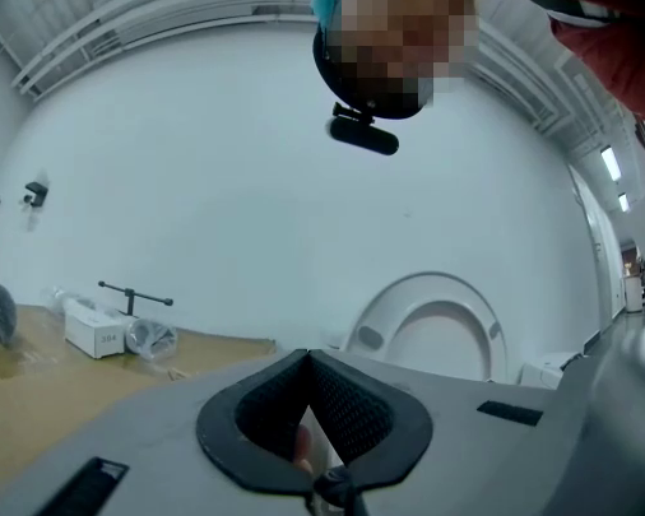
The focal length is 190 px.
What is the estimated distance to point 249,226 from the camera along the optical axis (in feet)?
1.613

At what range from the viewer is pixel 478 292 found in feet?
1.071

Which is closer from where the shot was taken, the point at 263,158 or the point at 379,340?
the point at 379,340

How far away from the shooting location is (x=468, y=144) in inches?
30.93

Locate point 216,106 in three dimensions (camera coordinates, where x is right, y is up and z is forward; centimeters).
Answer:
(-41.2, 61.5, 57.9)

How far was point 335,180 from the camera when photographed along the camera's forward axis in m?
0.576

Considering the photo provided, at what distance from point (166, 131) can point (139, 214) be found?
1.217 ft

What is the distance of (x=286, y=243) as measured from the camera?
0.500 m

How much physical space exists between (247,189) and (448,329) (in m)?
0.584

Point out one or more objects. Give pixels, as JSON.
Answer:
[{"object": "small box", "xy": [96, 328]}]

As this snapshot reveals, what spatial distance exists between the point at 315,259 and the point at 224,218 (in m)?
0.274

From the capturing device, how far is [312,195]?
0.549m

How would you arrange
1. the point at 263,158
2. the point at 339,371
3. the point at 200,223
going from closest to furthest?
the point at 339,371, the point at 200,223, the point at 263,158

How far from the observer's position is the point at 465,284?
32.6 cm

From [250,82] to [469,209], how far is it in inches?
42.39

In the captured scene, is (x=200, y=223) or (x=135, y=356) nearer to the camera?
(x=135, y=356)

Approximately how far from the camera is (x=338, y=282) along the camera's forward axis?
0.505 metres

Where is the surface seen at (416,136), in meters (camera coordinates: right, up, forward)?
(0.408, 0.509, 0.706)
